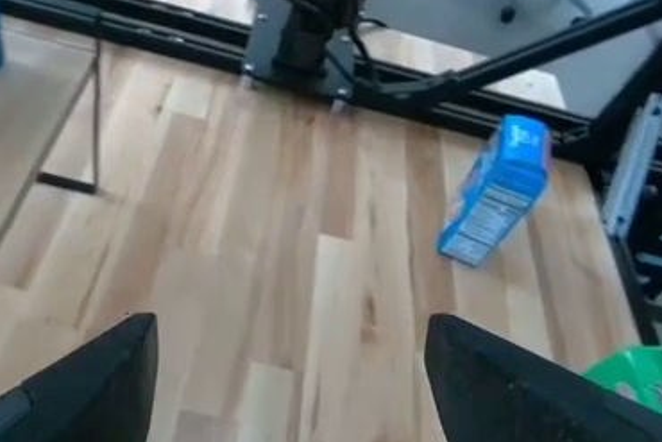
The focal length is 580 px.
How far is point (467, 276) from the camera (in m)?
0.55
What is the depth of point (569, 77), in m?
2.48
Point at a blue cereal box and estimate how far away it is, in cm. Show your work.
Pixel: (503, 185)
Opposite edges: (454, 258), (543, 124)
Span in the image = sqrt((543 - 454)^2 + (258 - 124)^2) = 161 px
Actual span: about 14.2 cm
Depth = focal length * actual span / span in the image = 580 * 14.2 / 161 = 51.2 cm
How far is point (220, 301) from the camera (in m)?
0.47
